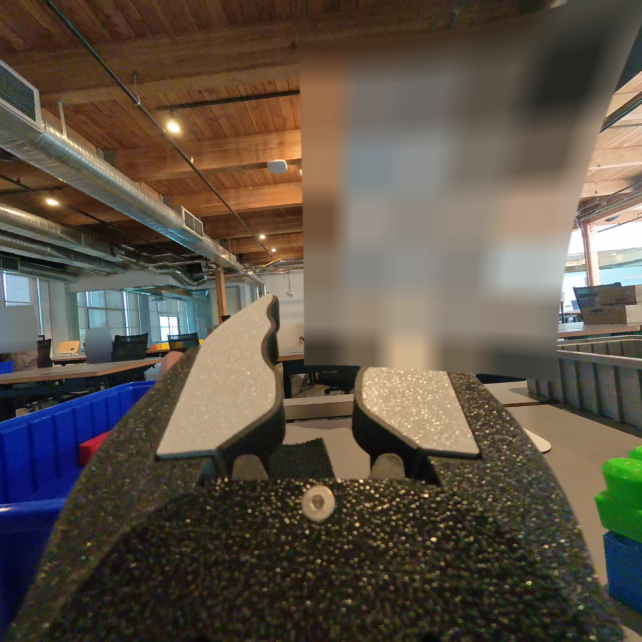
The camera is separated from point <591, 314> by 2.2 metres.
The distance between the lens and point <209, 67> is 2.2 metres.
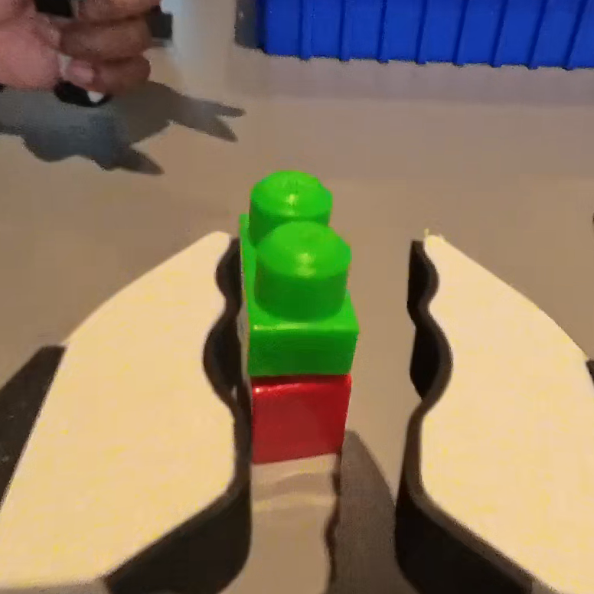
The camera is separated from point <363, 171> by 0.4 metres.
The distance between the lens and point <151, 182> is 0.3 metres.
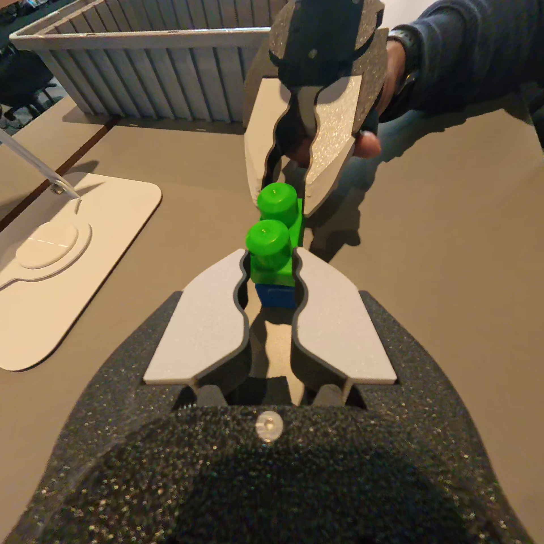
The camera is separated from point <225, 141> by 0.3 metres.
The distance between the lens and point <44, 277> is 0.2 metres.
